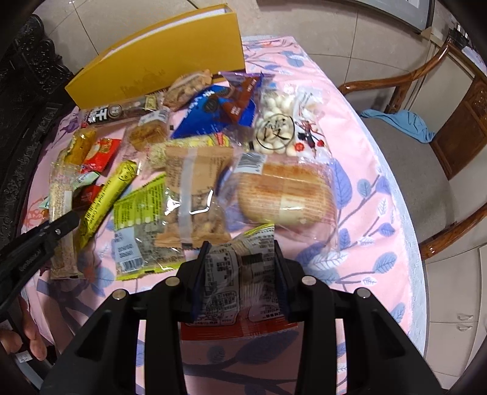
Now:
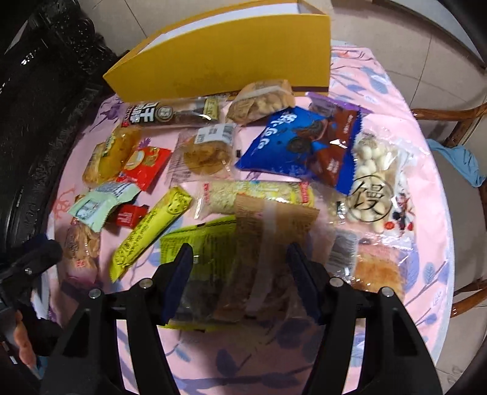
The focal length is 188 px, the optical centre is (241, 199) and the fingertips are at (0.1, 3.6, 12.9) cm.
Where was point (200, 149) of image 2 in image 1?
[142, 128]
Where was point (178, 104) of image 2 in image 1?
[125, 104]
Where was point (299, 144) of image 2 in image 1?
[211, 105]
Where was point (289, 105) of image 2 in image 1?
[207, 85]
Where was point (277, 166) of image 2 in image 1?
[200, 129]
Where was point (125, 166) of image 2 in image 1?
[85, 159]
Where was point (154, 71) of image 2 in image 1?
[105, 79]
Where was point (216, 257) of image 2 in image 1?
[157, 201]
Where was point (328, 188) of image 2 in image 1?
[240, 133]
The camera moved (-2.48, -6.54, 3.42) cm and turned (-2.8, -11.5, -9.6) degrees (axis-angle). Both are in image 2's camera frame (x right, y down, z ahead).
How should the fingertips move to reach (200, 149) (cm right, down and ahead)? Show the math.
Match in image 1: (142, 128)
Lens distortion: too large to triangulate
Depth ≈ 18.2 cm
Right of the camera ≈ -4.2 cm
Down from the camera ≈ -5.0 cm
Offset = (right, down, depth) - fingertips = (-4.2, -5.0, 18.2) - (0.1, 3.6, 12.9) = (-4.3, -8.6, 5.3) cm
Would the fingertips close on that exact spot? no
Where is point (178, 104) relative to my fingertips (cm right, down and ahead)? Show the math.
Match in image 1: (125, 104)
Lens distortion: too large to triangulate
Depth ≈ 21.5 cm
Right of the camera ≈ -8.4 cm
Down from the camera ≈ -12.5 cm
Offset = (right, down, depth) - fingertips = (-8.4, -12.5, 21.5) - (0.1, 3.6, 12.9) = (-8.5, -16.1, 8.6) cm
Would the fingertips close on that exact spot? no
